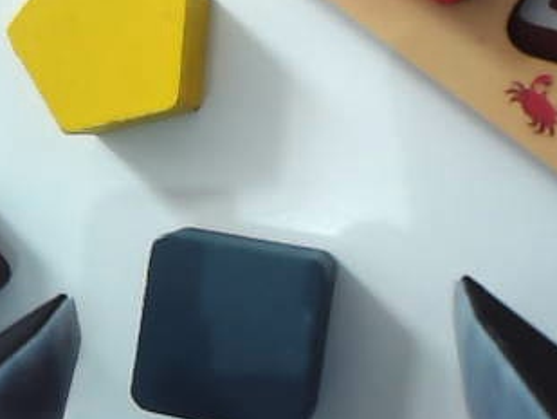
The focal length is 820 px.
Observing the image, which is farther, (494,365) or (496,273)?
(496,273)

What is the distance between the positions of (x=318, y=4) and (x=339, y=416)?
0.08 metres

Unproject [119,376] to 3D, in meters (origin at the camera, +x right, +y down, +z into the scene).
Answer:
(-0.031, 0.033, 0.165)

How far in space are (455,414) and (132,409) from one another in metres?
0.06

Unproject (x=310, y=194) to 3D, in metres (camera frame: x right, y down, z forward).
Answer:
(0.006, -0.003, 0.151)

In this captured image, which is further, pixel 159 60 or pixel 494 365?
pixel 159 60

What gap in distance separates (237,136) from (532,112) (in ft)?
0.18

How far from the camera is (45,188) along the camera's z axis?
0.16 metres

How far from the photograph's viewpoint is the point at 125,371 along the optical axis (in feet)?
0.54

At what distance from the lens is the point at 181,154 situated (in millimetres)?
156

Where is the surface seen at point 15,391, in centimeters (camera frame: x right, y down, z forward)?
(-3.1, 2.1, 9.9)

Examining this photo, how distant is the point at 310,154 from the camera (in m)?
0.15

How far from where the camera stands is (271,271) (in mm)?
141

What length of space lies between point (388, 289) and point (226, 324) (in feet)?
0.10

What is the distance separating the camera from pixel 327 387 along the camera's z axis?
156 mm

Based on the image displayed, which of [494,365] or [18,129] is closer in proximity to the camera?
[494,365]

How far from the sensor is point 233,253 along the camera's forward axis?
0.467 ft

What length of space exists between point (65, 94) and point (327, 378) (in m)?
0.07

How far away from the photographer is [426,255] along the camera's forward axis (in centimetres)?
14.6

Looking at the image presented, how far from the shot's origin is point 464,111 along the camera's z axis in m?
0.14
